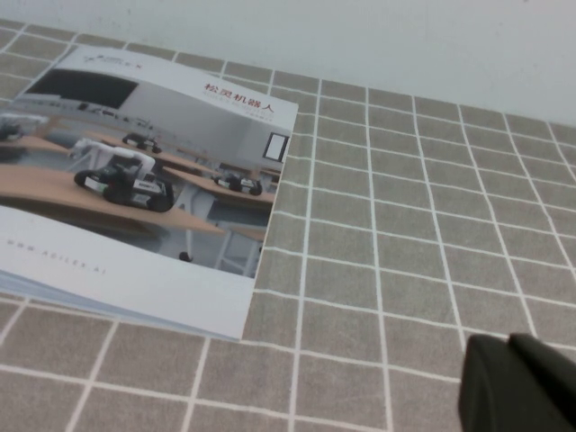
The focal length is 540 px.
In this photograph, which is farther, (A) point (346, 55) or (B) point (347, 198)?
(A) point (346, 55)

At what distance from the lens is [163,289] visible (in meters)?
0.309

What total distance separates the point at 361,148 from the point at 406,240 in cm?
11.8

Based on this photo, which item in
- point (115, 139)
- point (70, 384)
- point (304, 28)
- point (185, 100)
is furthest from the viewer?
point (304, 28)

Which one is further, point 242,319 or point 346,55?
point 346,55

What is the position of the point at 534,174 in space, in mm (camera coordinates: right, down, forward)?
(220, -48, 490)

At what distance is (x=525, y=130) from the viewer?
55.1 cm

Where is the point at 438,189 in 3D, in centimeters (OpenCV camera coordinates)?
(12.3, -3.1, 44.4)

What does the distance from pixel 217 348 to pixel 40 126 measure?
0.221m

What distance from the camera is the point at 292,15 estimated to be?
20.59 inches

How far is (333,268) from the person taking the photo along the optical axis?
1.154 feet

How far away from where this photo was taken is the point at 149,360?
27.7cm

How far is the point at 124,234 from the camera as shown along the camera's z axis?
33.1 cm

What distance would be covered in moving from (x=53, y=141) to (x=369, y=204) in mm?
230

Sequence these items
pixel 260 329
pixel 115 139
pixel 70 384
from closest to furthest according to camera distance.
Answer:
pixel 70 384
pixel 260 329
pixel 115 139

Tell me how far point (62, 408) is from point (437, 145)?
1.243 feet

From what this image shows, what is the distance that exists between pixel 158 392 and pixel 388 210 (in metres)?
0.221

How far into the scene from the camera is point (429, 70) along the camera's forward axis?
1.794ft

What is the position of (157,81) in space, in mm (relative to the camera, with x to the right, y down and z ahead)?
(-112, -128, 478)

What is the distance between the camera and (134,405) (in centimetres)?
25.8

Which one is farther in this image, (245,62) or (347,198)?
(245,62)

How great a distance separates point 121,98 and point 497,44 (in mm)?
352

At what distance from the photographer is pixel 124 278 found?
12.14 inches
